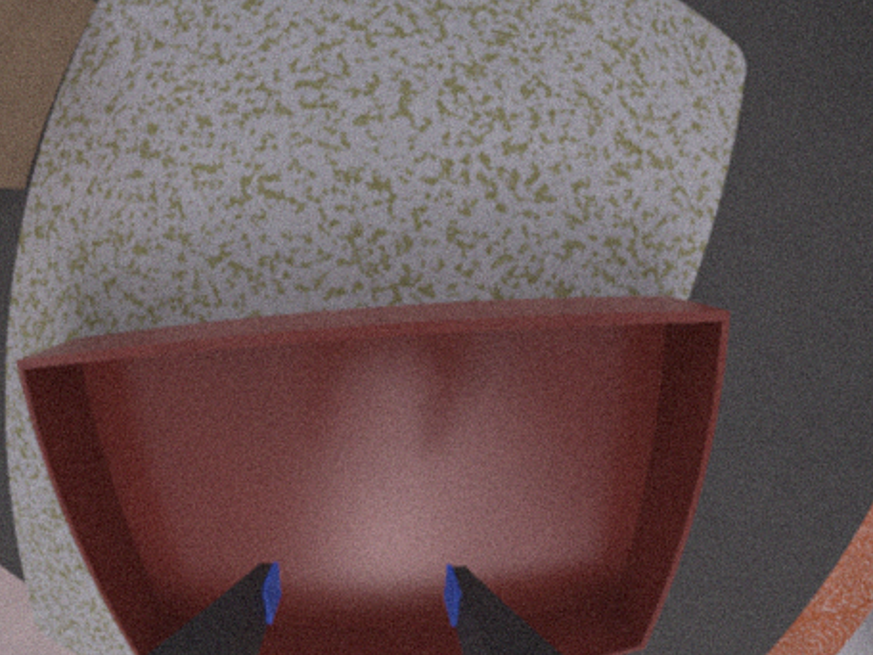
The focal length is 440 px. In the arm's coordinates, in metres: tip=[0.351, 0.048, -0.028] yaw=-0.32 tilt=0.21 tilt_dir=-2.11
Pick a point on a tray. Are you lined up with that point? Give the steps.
Tray: at (387, 472)
Going straight down, the gripper lands at: (370, 499)
Error right in the picture ≈ 0.006 m
Error up in the picture ≈ 0.011 m
Picture right, in the arm's axes = (cos(yaw), sin(yaw)) = (cos(-0.32), sin(-0.32)) = (0.949, -0.315)
Picture up, in the arm's axes = (-sin(yaw), cos(yaw)) = (0.315, 0.949)
Move = error right × picture right + error up × picture up = 0.006 × (0.949, -0.315) + 0.011 × (0.315, 0.949) = (0.009, 0.009) m
New position = tip + move = (0.351, 0.048) + (0.009, 0.009) = (0.360, 0.057) m
Length of the move = √(0.009² + 0.009²) = 0.013 m
Lined up (within 0.02 m)? 0.013 < 0.02, so yes
